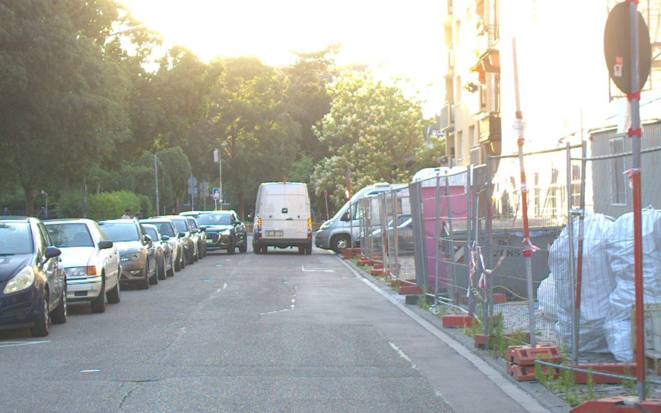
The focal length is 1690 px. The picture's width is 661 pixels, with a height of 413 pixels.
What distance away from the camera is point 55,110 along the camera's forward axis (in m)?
44.1

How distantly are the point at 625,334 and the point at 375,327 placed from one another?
20.2ft

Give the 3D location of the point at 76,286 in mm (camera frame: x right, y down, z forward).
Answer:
(-3667, 1148, 24366)

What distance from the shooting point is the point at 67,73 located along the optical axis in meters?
44.3

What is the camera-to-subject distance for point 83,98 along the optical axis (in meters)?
44.2

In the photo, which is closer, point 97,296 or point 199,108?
point 97,296

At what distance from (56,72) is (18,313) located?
25.4 m

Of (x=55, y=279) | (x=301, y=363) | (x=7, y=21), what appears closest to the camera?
(x=301, y=363)

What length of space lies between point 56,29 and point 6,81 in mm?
1994

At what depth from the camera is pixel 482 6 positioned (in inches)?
3130

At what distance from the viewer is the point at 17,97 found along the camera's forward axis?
43.5 meters

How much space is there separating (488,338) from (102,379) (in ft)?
18.0

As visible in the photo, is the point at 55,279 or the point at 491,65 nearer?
the point at 55,279

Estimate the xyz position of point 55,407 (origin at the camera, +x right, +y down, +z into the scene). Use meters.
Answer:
(-2.10, 1.53, 12.87)

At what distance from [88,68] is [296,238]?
17.2 m

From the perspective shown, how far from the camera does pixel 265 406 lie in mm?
13010

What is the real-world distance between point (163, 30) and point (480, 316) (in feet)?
179

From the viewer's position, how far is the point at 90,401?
1327 cm

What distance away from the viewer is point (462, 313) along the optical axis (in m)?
24.6

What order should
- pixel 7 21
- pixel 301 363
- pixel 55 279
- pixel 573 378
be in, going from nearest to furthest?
pixel 573 378 < pixel 301 363 < pixel 55 279 < pixel 7 21

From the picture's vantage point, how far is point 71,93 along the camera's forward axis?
44.2m

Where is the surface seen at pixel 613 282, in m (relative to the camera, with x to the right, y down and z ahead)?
(2.72, 0.73, 16.40)

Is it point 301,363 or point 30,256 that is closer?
point 301,363
